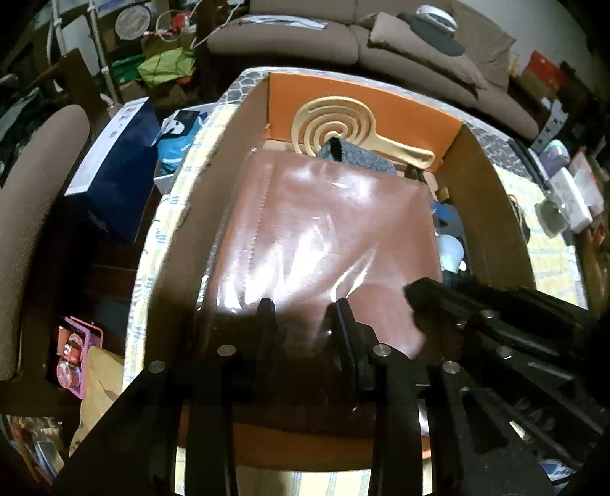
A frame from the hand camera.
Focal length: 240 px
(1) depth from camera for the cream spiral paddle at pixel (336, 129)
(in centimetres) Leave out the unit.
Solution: 21.7
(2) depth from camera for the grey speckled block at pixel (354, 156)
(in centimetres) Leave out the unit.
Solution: 17.6
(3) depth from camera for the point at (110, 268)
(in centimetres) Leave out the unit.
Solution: 54.4
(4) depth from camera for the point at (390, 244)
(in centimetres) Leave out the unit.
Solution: 13.3
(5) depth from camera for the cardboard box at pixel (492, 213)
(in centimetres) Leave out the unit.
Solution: 16.8
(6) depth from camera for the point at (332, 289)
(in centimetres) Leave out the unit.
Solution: 12.2
